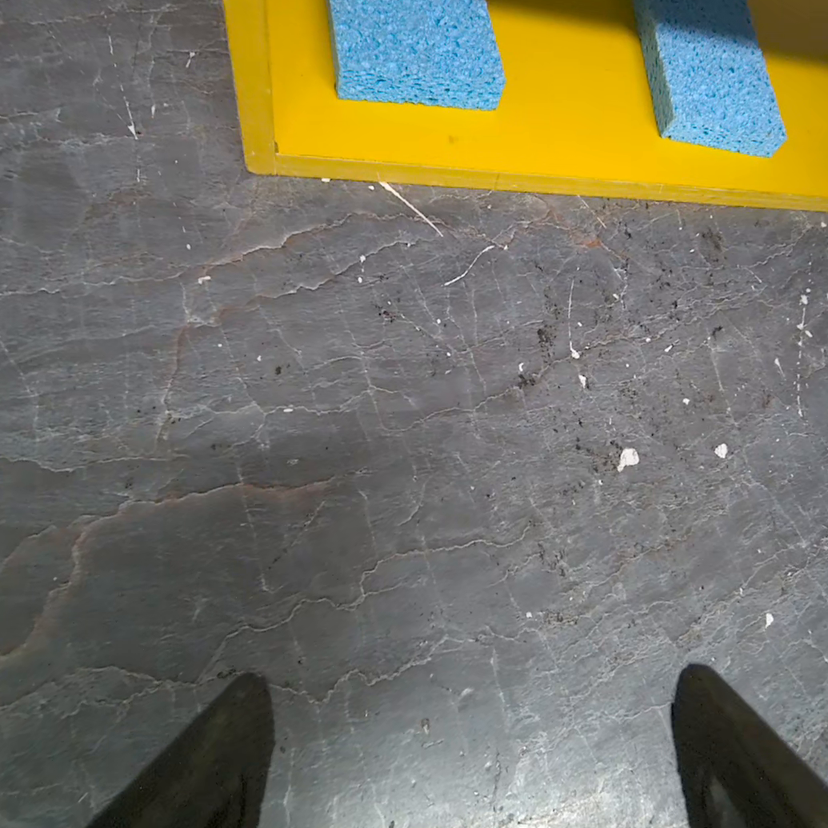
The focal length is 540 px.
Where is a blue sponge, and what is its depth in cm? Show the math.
Position in the image: (415, 44)
Opposite edges: (332, 28), (492, 28)
Span in the image = 492 - 332 = 160 px
Actual span ~ 7.4 cm
Distance = focal length * actual span / span in the image = 540 * 7.4 / 160 = 25.0 cm
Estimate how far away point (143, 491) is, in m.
0.182
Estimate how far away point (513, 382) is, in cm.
23.5
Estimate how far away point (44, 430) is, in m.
0.180
